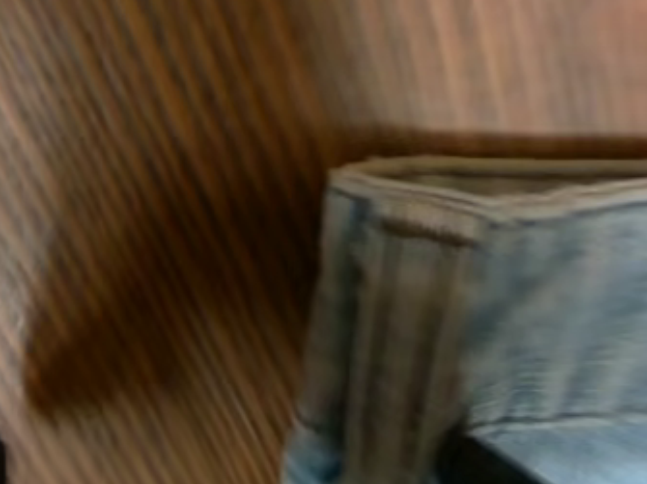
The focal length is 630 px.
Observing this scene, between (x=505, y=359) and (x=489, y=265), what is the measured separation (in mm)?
15

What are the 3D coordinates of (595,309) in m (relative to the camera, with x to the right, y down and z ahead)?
(0.040, 0.010, 0.101)

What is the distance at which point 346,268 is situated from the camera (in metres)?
0.096

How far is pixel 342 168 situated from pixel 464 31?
25 millimetres

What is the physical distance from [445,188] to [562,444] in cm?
4.6

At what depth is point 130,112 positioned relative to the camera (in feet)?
0.281

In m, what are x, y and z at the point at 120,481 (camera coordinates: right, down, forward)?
(-0.035, 0.042, 0.105)

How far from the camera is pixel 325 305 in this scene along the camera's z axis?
9.9 centimetres

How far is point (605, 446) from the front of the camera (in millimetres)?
107

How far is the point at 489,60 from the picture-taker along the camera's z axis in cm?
9.3

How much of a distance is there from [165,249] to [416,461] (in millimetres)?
51

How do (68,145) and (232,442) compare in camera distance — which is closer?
(68,145)

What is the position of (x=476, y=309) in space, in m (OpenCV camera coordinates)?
(0.022, 0.010, 0.097)

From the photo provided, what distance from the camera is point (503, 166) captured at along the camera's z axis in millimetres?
98

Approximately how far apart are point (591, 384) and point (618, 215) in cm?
2.6

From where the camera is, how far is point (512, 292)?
0.321ft

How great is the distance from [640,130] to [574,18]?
2.0cm

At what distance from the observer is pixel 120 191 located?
0.089 m

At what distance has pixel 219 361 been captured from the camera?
10.1cm
